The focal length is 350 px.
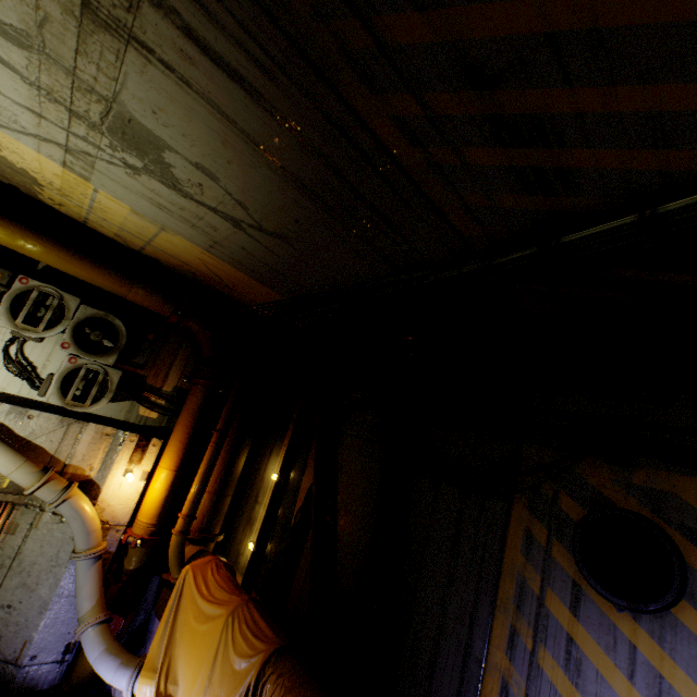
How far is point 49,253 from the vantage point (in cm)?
543

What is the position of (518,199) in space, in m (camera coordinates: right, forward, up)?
(1.34, 2.75, 1.17)

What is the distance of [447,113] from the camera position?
2264 mm

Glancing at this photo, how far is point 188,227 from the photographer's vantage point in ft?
16.0

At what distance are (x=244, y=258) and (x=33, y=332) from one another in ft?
11.2

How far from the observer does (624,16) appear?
159 cm

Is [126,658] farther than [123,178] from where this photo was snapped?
Yes

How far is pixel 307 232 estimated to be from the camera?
4109 mm

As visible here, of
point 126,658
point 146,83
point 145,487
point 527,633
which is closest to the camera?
point 146,83

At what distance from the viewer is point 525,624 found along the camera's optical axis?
3.54 metres

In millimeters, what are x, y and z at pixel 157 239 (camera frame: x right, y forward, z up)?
(-3083, 5621, 1765)

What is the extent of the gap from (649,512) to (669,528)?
0.55 feet

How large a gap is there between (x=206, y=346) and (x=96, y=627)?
4704 millimetres

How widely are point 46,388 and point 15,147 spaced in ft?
12.0

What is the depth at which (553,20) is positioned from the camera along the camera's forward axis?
1676 millimetres

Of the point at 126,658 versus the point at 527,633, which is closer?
the point at 527,633

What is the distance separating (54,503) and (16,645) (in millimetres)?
2311

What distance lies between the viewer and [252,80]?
2.45m

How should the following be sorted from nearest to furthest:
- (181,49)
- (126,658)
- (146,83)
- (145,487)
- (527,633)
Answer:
(181,49) < (146,83) < (527,633) < (126,658) < (145,487)

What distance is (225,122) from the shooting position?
2.89 metres

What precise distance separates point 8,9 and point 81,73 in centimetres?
47

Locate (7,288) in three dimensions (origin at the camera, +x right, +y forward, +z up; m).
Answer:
(-5.17, 5.28, 0.92)

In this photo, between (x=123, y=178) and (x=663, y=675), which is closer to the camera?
(x=663, y=675)
